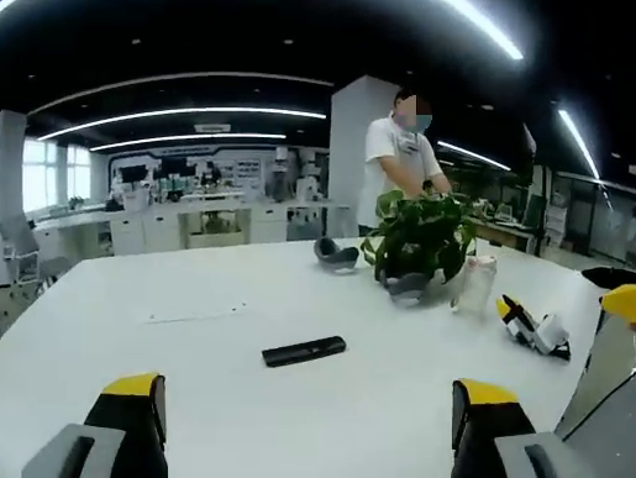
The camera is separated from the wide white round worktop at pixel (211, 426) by 10.0 in.
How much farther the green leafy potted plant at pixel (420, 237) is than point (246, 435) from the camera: 16.3 in.
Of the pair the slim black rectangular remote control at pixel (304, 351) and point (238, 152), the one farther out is point (238, 152).
